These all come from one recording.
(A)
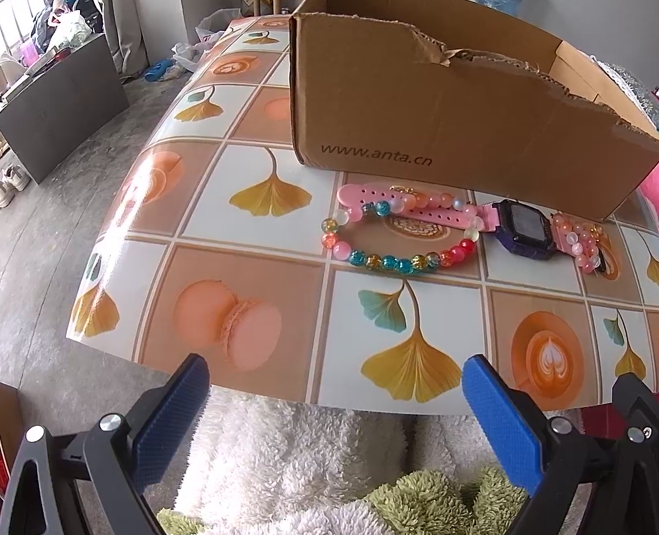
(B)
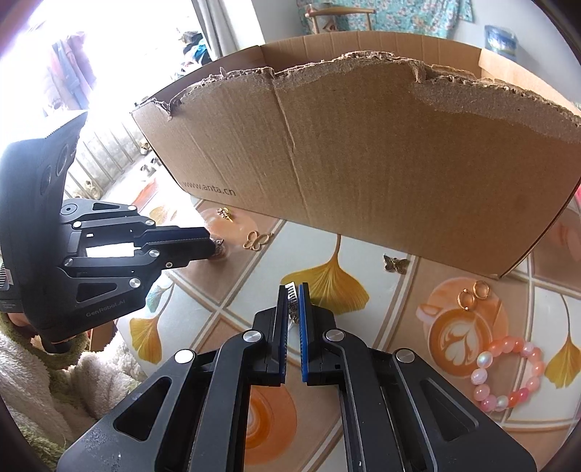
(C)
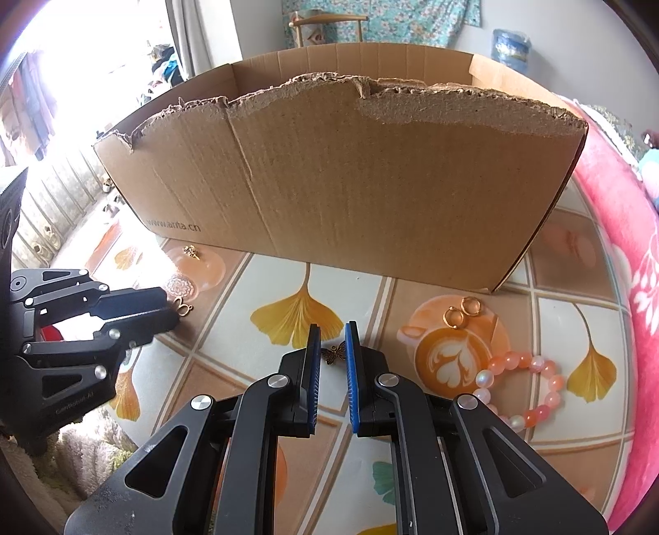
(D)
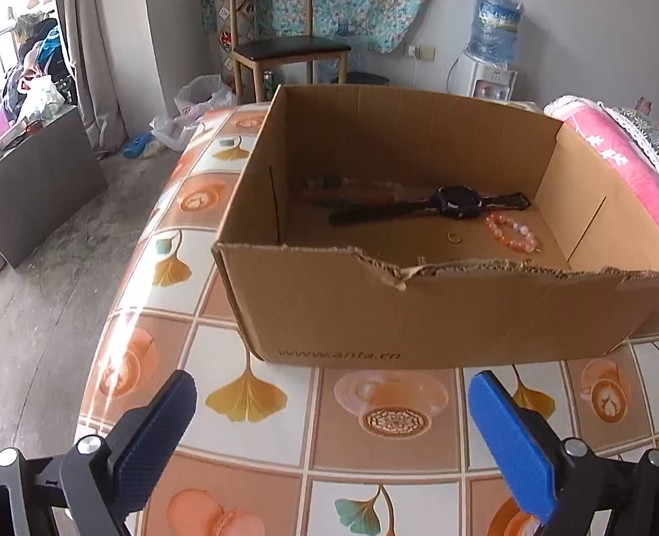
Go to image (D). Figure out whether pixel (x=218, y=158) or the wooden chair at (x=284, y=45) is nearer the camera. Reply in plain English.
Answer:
The closer one is pixel (x=218, y=158).
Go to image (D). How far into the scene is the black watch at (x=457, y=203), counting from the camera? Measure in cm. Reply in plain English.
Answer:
Its depth is about 31.9cm.
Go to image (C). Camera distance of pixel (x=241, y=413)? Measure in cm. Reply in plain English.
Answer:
Close to 6.2cm.
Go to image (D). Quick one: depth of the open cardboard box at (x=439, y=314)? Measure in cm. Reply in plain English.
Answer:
Around 16.8cm.
